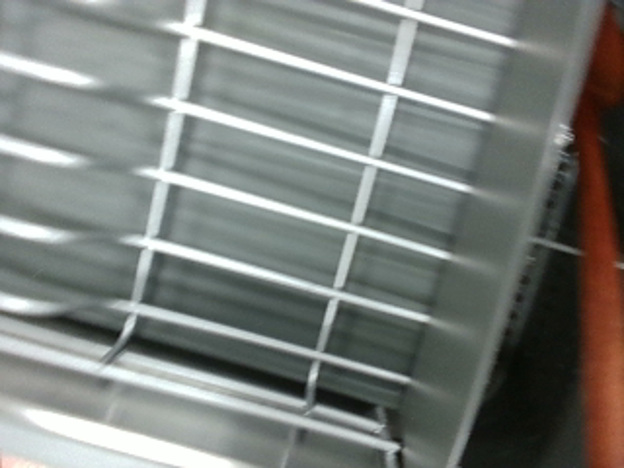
* **the surface at x=166, y=295 distance to camera:** 281 mm
* **the surface at x=78, y=233 or the surface at x=361, y=311 nearer camera:** The surface at x=78, y=233
* **depth of the surface at x=318, y=215:** 257 mm
